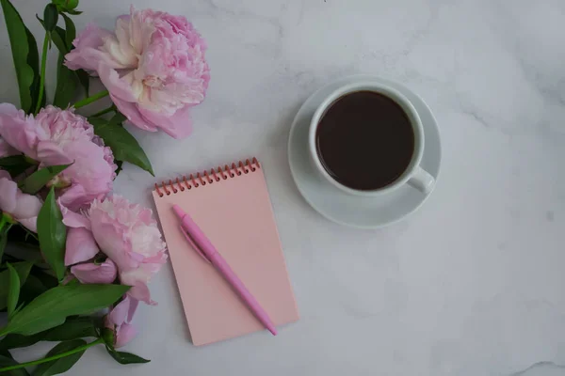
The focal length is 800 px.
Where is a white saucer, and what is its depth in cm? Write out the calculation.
Pixel: (347, 201)
Opposite edges: (288, 156), (437, 177)
Size in pixels = sqrt((437 - 288)^2 + (177 - 156)^2) = 150 px
Real size ≈ 12.9 cm
Distance from the camera = focal length * real size / size in pixels = 800 * 12.9 / 150 = 68.8 cm
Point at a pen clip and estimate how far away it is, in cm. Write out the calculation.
Pixel: (194, 244)
Opposite edges: (179, 226), (209, 263)
Size in pixels = sqrt((209 - 179)^2 + (263 - 226)^2) = 48 px
Real size ≈ 4.2 cm
Distance from the camera = focal length * real size / size in pixels = 800 * 4.2 / 48 = 70.0 cm
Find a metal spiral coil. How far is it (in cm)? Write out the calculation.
Pixel: (206, 177)
Opposite edges: (155, 191), (260, 164)
Size in pixels = sqrt((260 - 155)^2 + (191 - 164)^2) = 108 px
Real size ≈ 9.5 cm
Distance from the camera = focal length * real size / size in pixels = 800 * 9.5 / 108 = 70.4 cm
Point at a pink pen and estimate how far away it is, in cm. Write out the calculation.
Pixel: (220, 266)
Opposite edges: (172, 206), (276, 334)
Size in pixels = sqrt((276 - 172)^2 + (334 - 206)^2) = 165 px
Real size ≈ 14.3 cm
Distance from the camera = focal length * real size / size in pixels = 800 * 14.3 / 165 = 69.3 cm
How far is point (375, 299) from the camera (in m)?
0.72
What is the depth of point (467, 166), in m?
0.72
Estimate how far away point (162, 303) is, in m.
0.71
